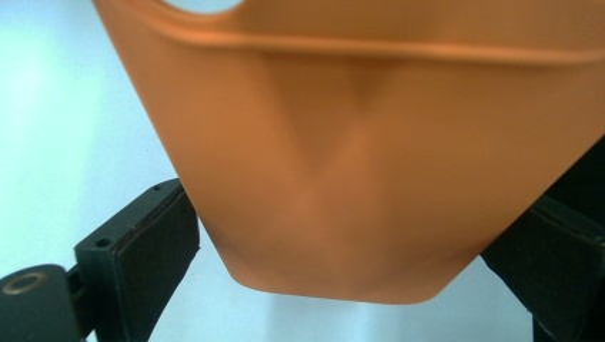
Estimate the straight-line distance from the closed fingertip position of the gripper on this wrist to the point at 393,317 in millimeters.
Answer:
79

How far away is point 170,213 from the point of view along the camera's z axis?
0.248 ft

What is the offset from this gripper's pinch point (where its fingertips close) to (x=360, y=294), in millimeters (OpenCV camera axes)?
(11, 40, 2)

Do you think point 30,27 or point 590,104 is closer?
point 590,104

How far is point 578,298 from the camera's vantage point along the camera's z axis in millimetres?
59

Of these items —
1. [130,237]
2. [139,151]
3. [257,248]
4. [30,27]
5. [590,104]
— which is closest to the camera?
[590,104]

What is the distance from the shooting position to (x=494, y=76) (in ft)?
0.122

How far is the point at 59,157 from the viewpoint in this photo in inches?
7.30

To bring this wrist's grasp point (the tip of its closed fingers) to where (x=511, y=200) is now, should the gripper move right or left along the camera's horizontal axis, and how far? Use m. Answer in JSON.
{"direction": "right", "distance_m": 0.029}

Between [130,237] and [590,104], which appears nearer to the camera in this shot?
[590,104]

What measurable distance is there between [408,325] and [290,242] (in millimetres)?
97

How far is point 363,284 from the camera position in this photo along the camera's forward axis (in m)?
0.107

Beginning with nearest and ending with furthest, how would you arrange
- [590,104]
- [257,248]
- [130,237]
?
[590,104], [130,237], [257,248]

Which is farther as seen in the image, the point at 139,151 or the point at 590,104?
the point at 139,151

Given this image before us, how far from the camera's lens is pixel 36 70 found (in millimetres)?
199

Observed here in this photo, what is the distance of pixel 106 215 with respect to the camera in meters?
0.175

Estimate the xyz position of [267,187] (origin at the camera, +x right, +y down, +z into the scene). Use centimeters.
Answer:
(-0.7, 0.4, 6.5)

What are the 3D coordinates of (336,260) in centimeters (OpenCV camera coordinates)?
(1.0, 2.7, 9.2)

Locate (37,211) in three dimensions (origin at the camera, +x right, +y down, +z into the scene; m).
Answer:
(-0.155, 0.024, 0.180)

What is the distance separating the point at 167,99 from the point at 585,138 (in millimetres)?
63

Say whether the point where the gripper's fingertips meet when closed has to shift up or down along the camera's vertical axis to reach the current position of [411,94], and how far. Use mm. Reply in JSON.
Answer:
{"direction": "up", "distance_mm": 16}

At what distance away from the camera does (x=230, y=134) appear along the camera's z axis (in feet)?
0.162

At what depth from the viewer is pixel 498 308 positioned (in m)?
0.142

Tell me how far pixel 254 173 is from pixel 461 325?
13.7 cm

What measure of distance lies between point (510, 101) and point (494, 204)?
0.026m

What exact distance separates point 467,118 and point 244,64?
1.22 inches

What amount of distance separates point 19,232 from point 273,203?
195 mm
